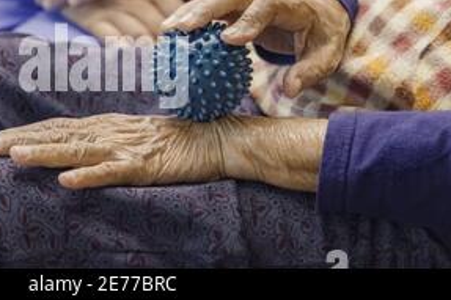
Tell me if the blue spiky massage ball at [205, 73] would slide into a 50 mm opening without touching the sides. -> No.
